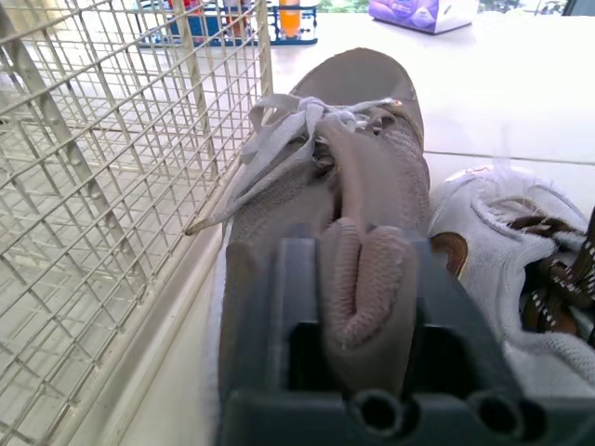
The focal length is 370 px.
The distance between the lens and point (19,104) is 0.100 m.
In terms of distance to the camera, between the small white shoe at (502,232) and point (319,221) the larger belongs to the small white shoe at (502,232).
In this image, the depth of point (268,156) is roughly 0.128 m.
